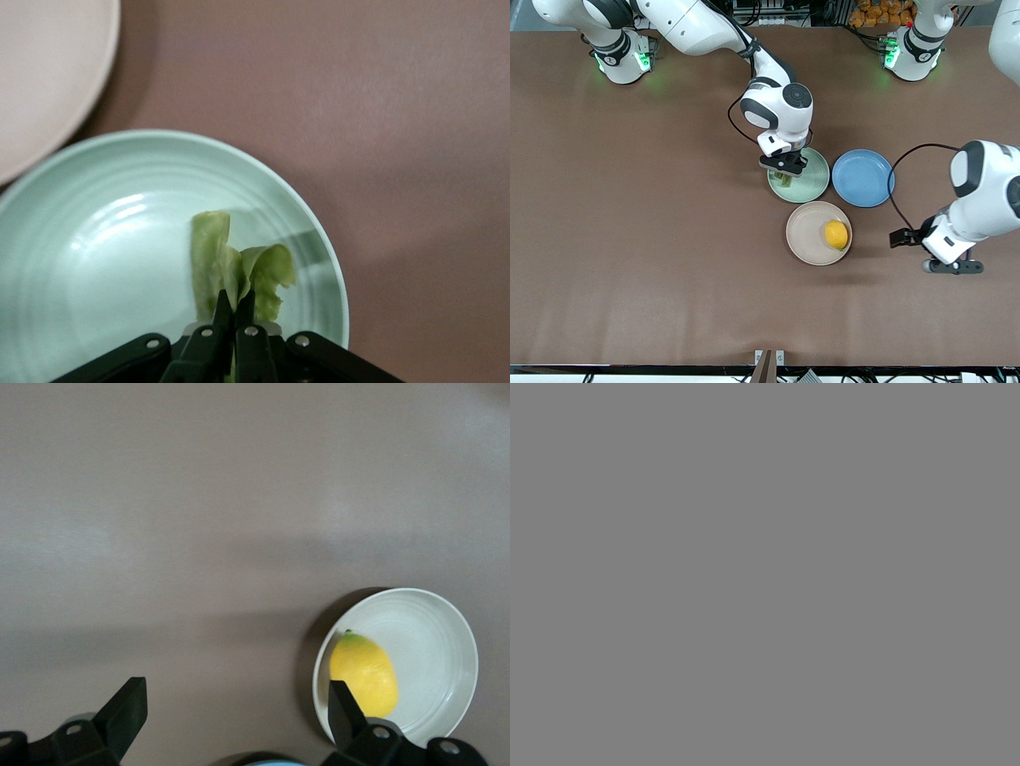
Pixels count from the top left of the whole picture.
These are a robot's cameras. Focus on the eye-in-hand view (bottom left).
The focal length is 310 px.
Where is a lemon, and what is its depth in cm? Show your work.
Position in the image: (364, 674)
Edges: (337, 644), (396, 704)
Apparent size = √((396 - 337)² + (704 - 644)²) = 84 px
Actual size ≈ 7.7 cm
Distance = focal length · actual size / apparent size = 310 · 7.7 / 84 = 28.4 cm
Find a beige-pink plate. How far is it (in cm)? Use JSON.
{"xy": [439, 638], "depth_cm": 35.4}
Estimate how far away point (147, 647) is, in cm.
31.2
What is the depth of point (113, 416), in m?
0.287
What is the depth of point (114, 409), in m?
0.286
